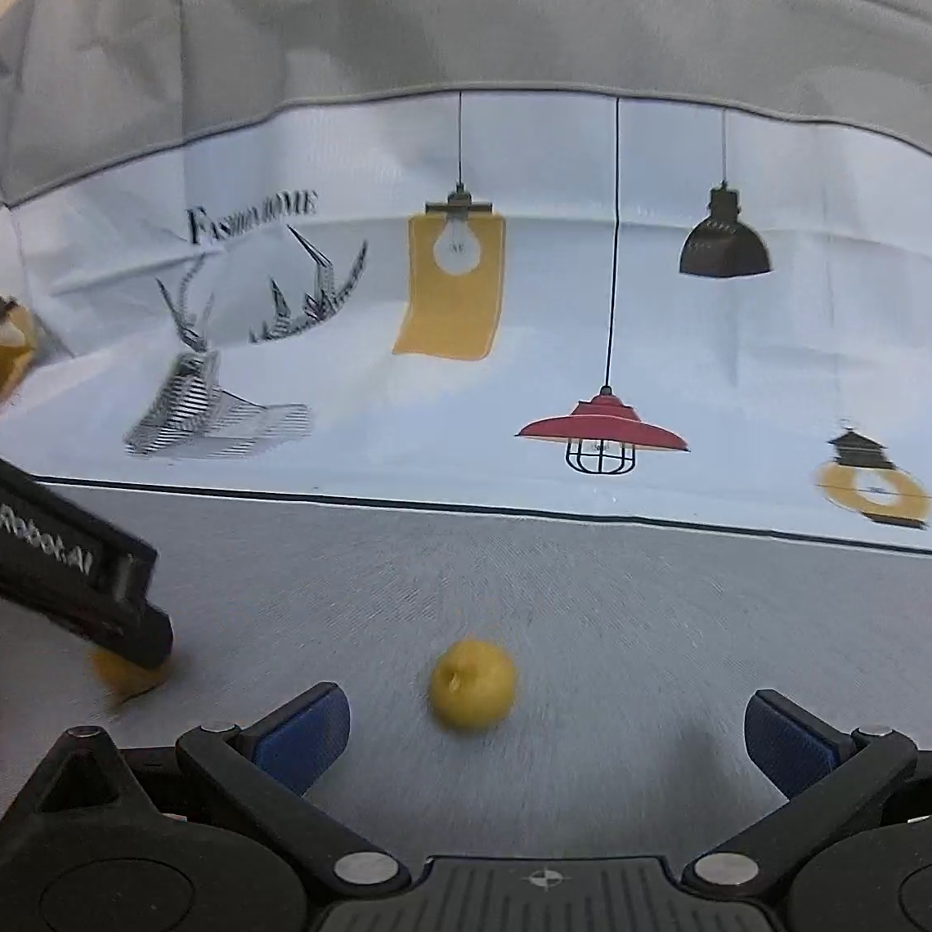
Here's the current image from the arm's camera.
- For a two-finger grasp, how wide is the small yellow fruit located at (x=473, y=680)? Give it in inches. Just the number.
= 1
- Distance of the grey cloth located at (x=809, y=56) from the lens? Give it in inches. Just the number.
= 11
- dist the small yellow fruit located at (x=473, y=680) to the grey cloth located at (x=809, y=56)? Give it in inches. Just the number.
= 17
